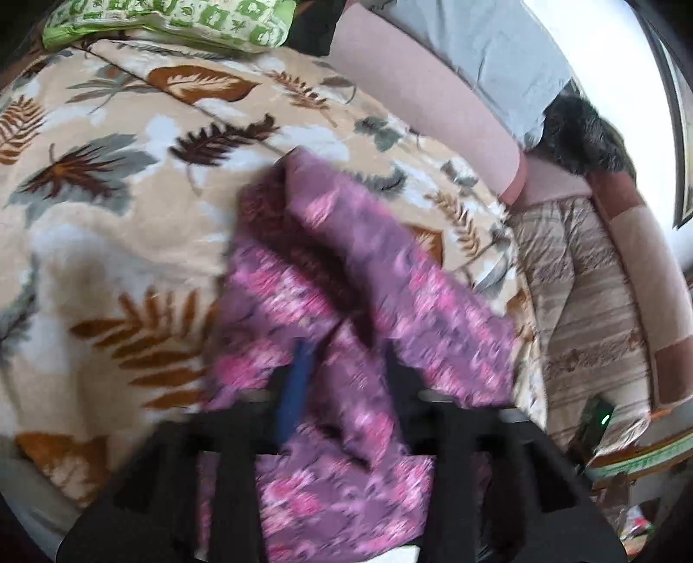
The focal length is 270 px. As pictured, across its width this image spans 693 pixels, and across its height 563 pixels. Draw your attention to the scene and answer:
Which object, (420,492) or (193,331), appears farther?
(420,492)

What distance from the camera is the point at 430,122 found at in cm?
50.6

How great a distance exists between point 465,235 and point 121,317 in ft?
1.777

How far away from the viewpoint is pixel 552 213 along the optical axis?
62.1 centimetres

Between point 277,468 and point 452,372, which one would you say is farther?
point 452,372

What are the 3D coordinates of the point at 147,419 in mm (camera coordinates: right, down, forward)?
(-127, 88, 122)

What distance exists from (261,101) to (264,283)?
11.27 inches

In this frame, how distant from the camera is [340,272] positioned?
22.5 cm

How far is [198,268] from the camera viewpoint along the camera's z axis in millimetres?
184

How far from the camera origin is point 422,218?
1.350ft

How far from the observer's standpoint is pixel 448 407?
7.3 centimetres

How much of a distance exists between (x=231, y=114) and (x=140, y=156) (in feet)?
0.435

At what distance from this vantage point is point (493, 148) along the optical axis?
22.36 inches

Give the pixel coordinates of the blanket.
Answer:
(108, 217)

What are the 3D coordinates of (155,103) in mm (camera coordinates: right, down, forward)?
(-226, -216, 203)

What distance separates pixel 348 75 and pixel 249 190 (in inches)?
15.53

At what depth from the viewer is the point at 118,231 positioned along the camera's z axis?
0.146 m

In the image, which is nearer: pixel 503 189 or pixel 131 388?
pixel 131 388
